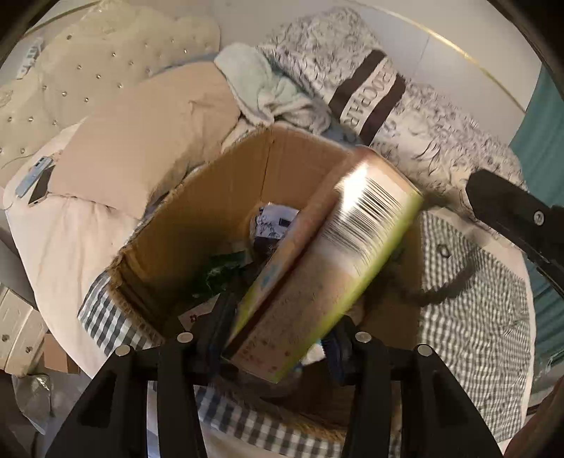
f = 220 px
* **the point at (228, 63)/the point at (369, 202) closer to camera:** the point at (369, 202)
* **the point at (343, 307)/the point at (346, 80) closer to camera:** the point at (343, 307)
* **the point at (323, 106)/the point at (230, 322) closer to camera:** the point at (230, 322)
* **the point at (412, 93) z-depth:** 383 mm
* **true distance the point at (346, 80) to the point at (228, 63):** 322 mm
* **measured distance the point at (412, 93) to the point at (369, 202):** 589 mm
